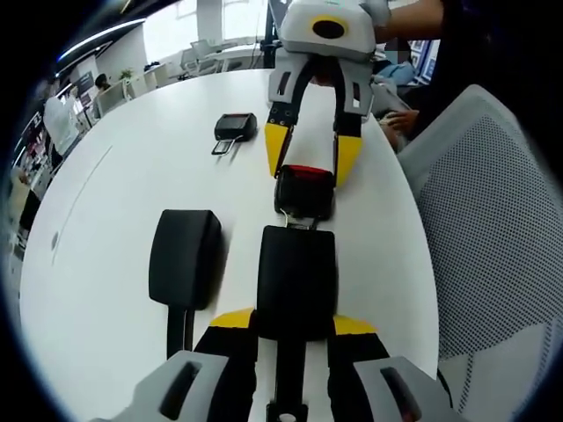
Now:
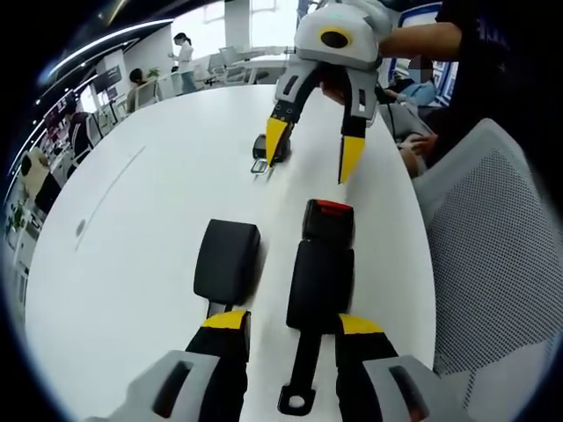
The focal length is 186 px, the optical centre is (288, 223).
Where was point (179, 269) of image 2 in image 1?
[140, 271]
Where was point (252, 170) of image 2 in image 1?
[214, 151]
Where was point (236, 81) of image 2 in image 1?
[208, 74]
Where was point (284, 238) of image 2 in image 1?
[251, 224]
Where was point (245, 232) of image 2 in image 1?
[201, 220]
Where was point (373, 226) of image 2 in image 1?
[355, 203]
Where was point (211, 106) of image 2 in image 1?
[178, 97]
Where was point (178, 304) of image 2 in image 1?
[142, 311]
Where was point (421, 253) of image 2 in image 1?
[414, 232]
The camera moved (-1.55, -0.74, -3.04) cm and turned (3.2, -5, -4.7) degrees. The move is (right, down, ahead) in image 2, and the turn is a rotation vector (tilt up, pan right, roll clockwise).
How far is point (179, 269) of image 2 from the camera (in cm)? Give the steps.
In image 1: (140, 271)
Lens distortion: too large to triangulate
Depth by eye ≈ 17.2 cm
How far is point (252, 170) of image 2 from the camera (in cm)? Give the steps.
In image 1: (214, 151)
Lens distortion: too large to triangulate
Depth by eye ≈ 24.8 cm
